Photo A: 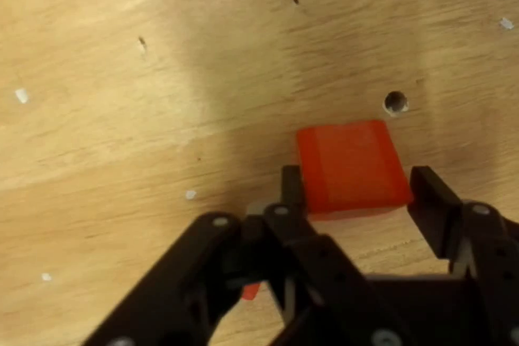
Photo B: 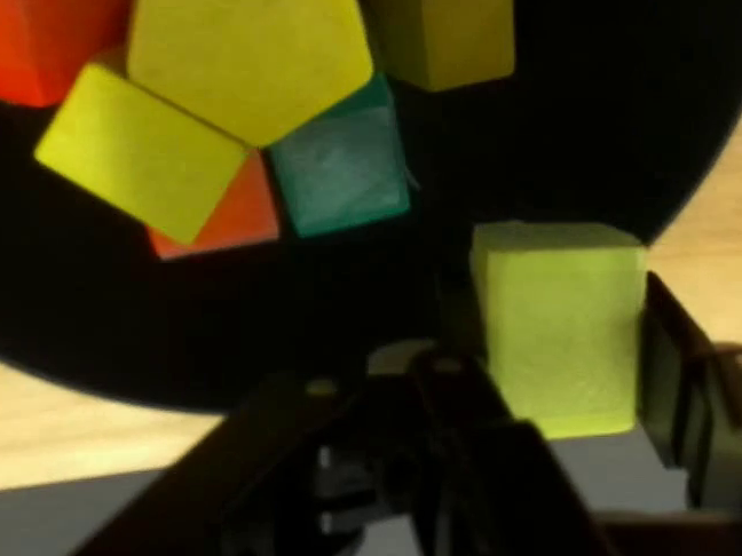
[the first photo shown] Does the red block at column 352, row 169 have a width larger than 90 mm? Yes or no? no
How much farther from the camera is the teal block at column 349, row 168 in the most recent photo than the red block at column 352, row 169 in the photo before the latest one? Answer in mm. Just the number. 24
